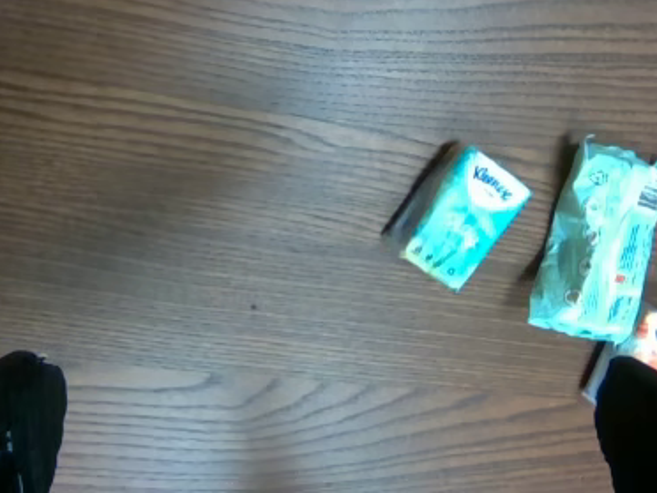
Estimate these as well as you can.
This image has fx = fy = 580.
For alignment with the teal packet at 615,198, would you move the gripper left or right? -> My answer: right.
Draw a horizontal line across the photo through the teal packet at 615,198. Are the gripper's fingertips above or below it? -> The gripper's fingertips appear below the teal packet at 615,198 in the photo.
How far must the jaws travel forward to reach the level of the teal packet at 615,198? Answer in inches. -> 9.1 inches from the fingertips.
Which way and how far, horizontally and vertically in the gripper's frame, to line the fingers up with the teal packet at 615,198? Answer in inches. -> The gripper should go 6.9 inches to the right and 3.6 inches down.
